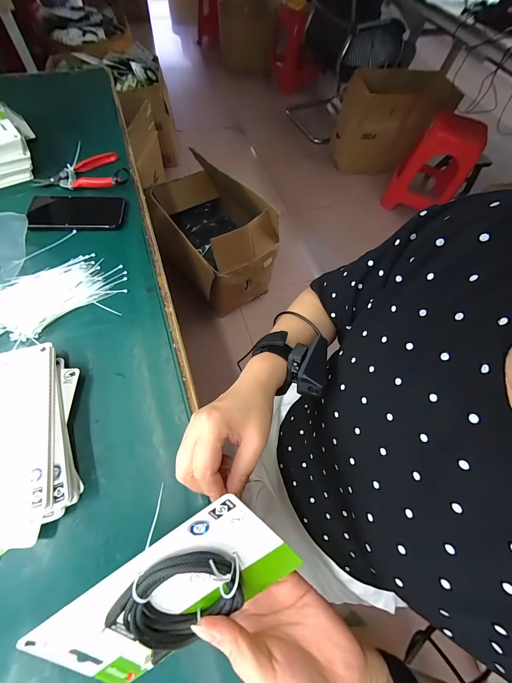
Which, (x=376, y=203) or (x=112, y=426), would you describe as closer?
(x=112, y=426)

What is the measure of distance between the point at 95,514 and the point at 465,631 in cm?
33.2

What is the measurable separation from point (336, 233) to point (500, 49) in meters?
1.022

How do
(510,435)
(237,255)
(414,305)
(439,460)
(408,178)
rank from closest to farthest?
(510,435)
(439,460)
(414,305)
(237,255)
(408,178)

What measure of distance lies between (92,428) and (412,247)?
0.397 meters

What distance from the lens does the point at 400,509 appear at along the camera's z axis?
232mm

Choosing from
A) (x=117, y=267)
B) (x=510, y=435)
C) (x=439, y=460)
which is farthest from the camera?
(x=117, y=267)

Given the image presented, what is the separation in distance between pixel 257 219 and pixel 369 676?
98.4 centimetres

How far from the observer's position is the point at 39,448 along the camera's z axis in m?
0.291

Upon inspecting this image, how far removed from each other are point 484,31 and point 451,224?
6.378ft

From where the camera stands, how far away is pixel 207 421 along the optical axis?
0.773ft

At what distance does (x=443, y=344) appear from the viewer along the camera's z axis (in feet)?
0.693

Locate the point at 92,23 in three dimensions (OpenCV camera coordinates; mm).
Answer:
(-815, -1592, 1229)

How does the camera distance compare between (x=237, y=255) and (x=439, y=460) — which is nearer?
(x=439, y=460)

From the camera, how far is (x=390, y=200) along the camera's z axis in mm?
1660

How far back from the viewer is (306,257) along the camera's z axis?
65.59 inches

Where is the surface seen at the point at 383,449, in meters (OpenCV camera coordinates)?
(0.108, 0.091, 0.245)

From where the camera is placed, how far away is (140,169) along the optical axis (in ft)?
4.104

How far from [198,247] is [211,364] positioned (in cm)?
53.7

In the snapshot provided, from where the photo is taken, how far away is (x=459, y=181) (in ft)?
5.243

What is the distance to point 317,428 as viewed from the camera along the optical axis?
352 mm

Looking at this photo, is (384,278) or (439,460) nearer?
(439,460)

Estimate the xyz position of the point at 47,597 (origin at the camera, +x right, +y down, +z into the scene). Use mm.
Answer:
(-199, 240, 268)
